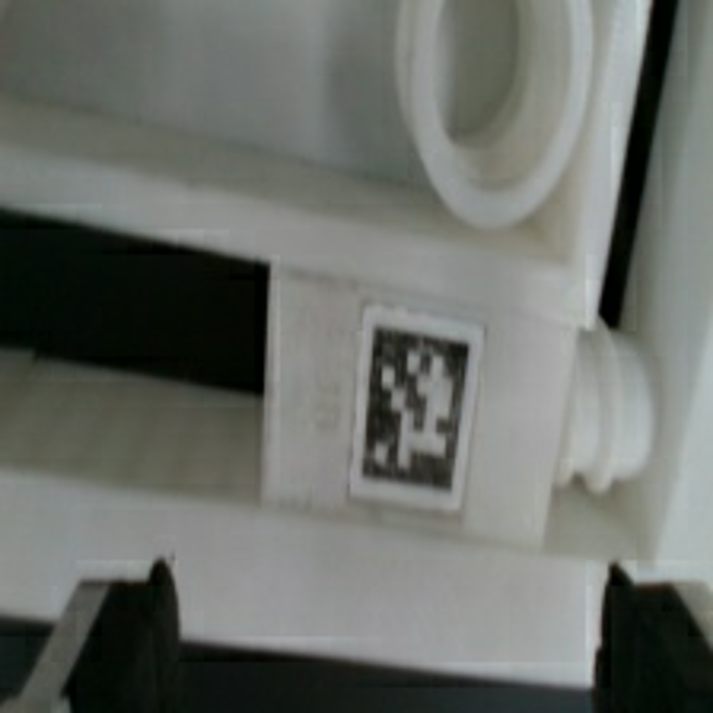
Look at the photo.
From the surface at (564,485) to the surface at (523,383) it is 3 cm.
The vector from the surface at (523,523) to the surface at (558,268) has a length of 3 cm.
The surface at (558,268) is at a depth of 10 cm.
